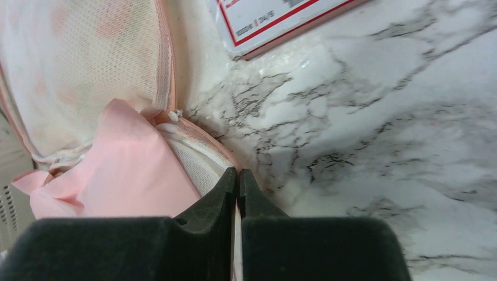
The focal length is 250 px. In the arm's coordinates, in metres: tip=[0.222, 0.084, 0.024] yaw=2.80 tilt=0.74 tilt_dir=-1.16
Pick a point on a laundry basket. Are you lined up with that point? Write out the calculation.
Laundry basket: pixel (16, 163)
Spot straight below the gripper: (251, 164)
Offset right in the image ~ -0.339 m
Offset up in the image ~ -0.072 m
Image right, in the arm's axes = (cos(yaw), sin(yaw)) = (cos(2.80), sin(2.80)) = (-0.942, 0.335)
Image up, in the arm's axes = (-sin(yaw), cos(yaw)) = (-0.335, -0.942)
Move = offset right * image right + offset up * image up = -0.339 * (-0.942, 0.335) + (-0.072) * (-0.335, -0.942) = (0.343, -0.046) m
Target = tip + move = (0.222, 0.084) + (0.343, -0.046) = (0.565, 0.038) m
Distance to move = sqrt(0.343**2 + (-0.046)**2) = 0.346 m
Lined up (within 0.02 m)? 0.346 >= 0.02, so no
